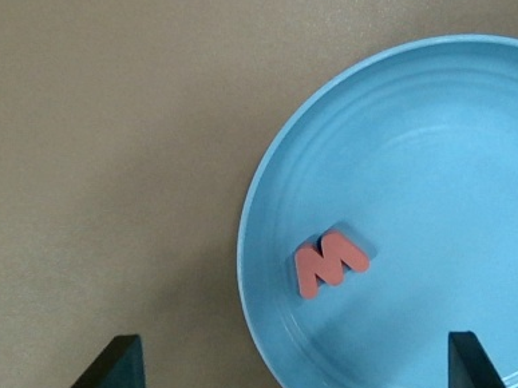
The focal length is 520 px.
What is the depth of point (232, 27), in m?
0.237
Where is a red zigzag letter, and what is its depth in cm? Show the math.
Pixel: (337, 250)
Endpoints: (297, 277), (355, 246)
Size in pixels = √((355 − 297)² + (277 − 246)²) = 66 px
Physical size ≈ 3.1 cm
Depth = focal length × physical size ÷ size in pixels = 520 × 3.1 ÷ 66 = 24.4 cm
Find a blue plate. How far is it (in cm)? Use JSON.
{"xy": [498, 182], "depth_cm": 24.5}
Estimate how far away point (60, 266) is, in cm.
25.0
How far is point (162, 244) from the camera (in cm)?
25.0
